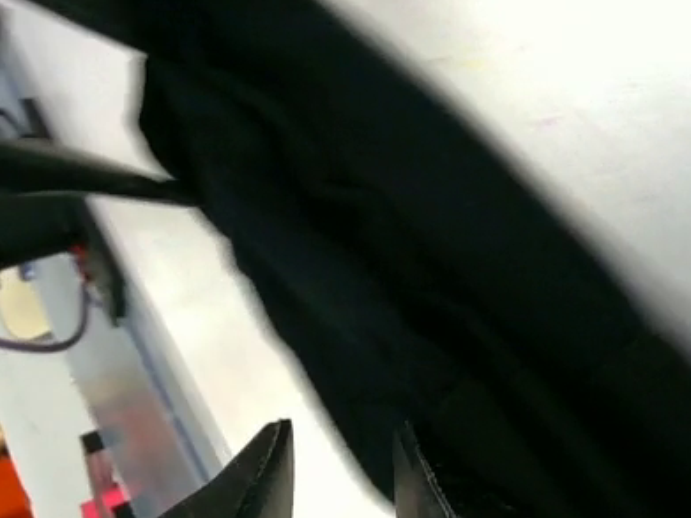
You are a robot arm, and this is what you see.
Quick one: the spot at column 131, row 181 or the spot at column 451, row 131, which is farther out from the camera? The spot at column 131, row 181
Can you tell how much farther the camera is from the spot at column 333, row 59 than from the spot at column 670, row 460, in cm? 5.7 centimeters
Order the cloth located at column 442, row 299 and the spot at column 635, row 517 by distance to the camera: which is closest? The spot at column 635, row 517
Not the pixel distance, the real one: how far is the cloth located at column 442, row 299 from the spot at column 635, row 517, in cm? 5.4 centimeters
